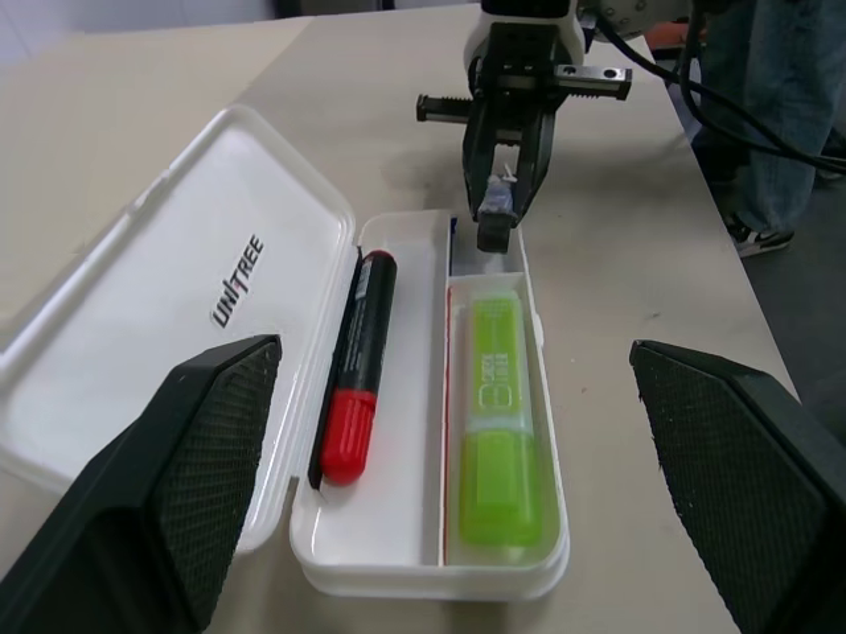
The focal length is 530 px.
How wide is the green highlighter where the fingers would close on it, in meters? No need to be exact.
0.02
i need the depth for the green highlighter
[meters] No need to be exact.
0.16
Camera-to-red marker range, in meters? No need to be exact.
0.18
